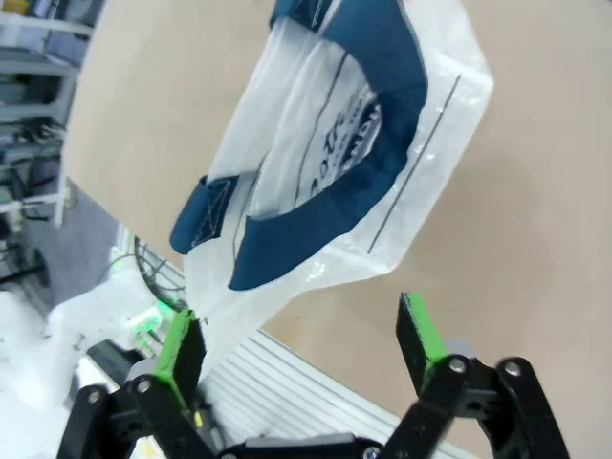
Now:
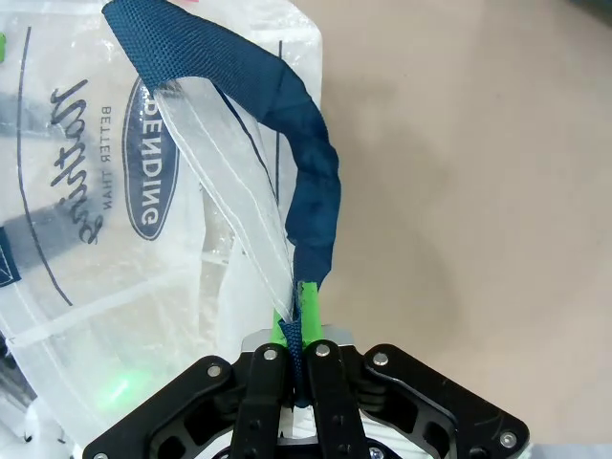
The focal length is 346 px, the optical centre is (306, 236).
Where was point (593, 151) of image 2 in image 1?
out of view
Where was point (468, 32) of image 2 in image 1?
[515, 61]
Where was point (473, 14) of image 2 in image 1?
[523, 46]
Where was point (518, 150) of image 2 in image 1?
[542, 173]
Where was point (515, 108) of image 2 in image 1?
[546, 135]
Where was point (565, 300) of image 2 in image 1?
[563, 328]
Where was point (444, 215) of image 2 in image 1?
[463, 216]
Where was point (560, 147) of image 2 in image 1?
[583, 180]
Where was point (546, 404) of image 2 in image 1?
hidden
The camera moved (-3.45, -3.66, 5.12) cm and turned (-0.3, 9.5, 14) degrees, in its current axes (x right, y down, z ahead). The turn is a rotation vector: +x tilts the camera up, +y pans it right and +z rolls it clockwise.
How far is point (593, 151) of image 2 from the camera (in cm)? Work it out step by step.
In image 1: out of view, so can't triangulate
Depth ≈ 27.2 cm
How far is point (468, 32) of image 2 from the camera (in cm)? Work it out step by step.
In image 1: (515, 61)
Lens distortion: too large to triangulate
Depth ≈ 27.4 cm
